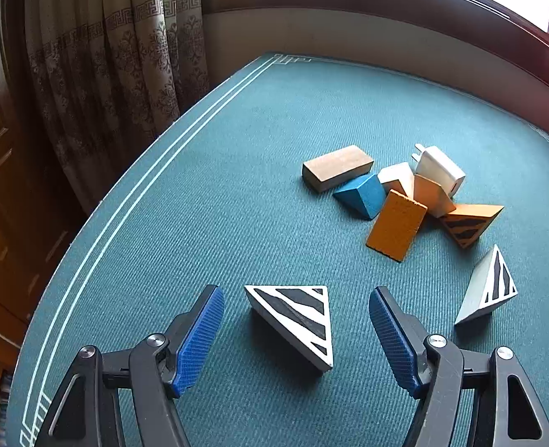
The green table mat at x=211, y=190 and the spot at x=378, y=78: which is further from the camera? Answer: For the green table mat at x=211, y=190 versus the spot at x=378, y=78, the deeper object is the spot at x=378, y=78.
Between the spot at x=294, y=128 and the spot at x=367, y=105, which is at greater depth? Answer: Between the spot at x=294, y=128 and the spot at x=367, y=105, the more distant from the lens is the spot at x=367, y=105.
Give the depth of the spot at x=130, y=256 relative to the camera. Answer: From the viewpoint of this photo, the spot at x=130, y=256 is 171mm away.
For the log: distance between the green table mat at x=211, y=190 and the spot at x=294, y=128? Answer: The distance from the green table mat at x=211, y=190 to the spot at x=294, y=128 is 123mm.
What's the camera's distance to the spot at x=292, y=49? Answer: Relative to the camera, the spot at x=292, y=49 sits at a depth of 529mm.
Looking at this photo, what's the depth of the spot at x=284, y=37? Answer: The camera is separated from the spot at x=284, y=37 by 512mm.
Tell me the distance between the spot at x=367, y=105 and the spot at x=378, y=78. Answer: Straight-line distance, the spot at x=367, y=105 to the spot at x=378, y=78: 151mm.
